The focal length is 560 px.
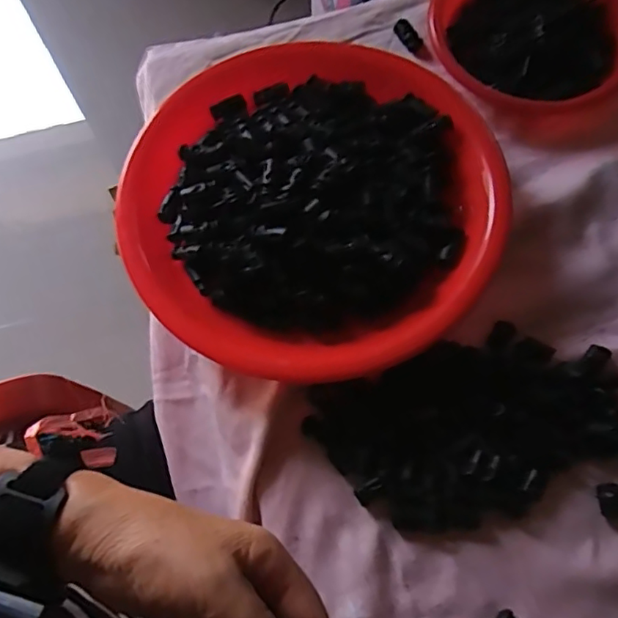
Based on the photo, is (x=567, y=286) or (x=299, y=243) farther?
(x=567, y=286)

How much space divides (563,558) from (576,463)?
0.056 meters

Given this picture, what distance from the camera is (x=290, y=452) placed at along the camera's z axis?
1.179ft

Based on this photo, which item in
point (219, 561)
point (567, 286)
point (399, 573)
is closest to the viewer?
point (219, 561)

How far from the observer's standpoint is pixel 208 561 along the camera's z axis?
0.255 meters

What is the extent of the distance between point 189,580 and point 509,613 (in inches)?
7.64

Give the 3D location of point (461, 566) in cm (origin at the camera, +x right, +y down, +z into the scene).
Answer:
(9.1, 15.4, 34.1)

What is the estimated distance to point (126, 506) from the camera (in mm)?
273

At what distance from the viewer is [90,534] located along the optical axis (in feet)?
0.868

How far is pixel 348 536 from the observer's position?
13.62 inches

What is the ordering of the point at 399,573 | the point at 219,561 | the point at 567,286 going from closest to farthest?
the point at 219,561
the point at 399,573
the point at 567,286

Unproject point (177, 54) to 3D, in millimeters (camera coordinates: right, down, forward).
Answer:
(-111, -214, 470)

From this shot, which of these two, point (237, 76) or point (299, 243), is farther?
point (237, 76)

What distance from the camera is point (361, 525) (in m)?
0.347

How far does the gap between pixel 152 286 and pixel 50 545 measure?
0.540ft

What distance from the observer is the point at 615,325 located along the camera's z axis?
1.285 feet

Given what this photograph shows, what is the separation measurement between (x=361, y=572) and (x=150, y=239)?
25.3 cm

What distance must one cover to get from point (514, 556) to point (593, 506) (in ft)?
0.192

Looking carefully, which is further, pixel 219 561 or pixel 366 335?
pixel 366 335

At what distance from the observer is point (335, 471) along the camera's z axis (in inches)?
14.05

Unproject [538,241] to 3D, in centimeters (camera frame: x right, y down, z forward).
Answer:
(16.0, -4.7, 40.3)

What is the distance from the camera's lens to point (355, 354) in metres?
0.350

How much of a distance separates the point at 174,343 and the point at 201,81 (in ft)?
0.654
